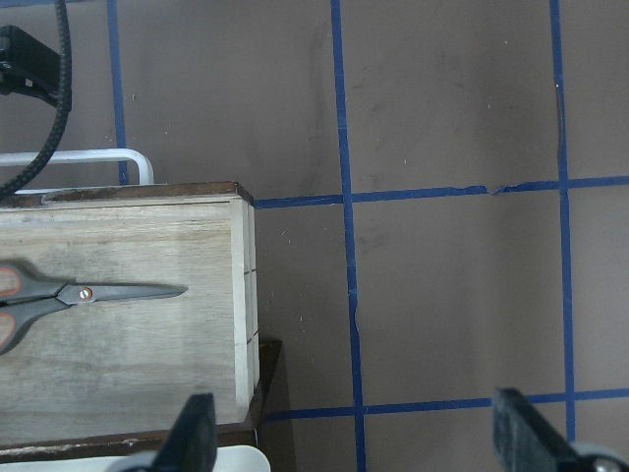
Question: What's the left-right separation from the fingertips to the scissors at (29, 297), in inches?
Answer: Roughly 10.0 inches to the left for the scissors at (29, 297).

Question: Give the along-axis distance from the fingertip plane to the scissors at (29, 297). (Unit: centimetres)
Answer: Something like 21.7 centimetres.

